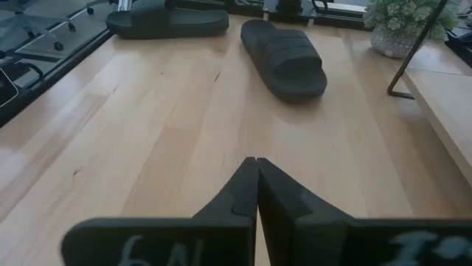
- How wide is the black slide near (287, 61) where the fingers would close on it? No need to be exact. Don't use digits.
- eighty-eight millimetres
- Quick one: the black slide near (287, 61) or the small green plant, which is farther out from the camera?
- the small green plant
